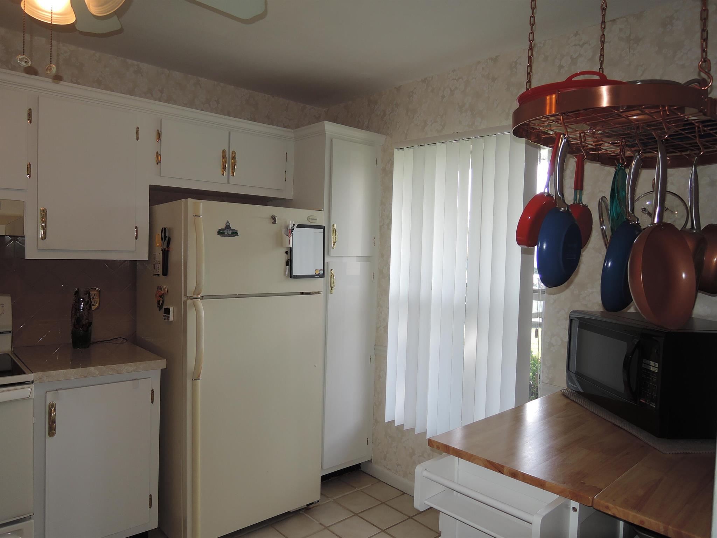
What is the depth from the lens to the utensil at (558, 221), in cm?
118.0
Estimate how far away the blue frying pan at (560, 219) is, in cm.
118.0
